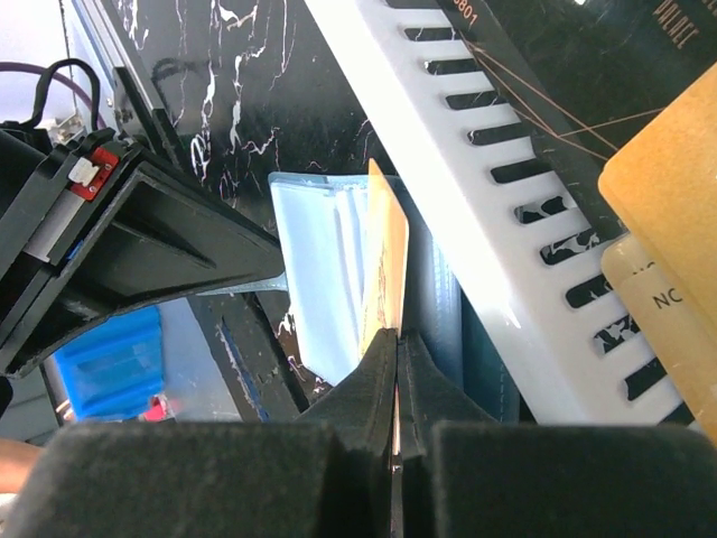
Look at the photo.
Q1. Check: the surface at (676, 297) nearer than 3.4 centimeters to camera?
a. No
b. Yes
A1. a

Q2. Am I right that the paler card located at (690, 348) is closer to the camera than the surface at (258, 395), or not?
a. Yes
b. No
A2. a

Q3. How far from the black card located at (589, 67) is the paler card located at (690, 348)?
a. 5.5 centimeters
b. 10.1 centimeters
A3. a

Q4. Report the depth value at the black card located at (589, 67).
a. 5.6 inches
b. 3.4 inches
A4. b

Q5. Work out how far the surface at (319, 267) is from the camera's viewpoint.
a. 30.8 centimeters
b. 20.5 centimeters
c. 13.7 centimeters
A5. b

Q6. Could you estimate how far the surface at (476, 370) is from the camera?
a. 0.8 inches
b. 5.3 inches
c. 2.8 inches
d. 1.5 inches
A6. b

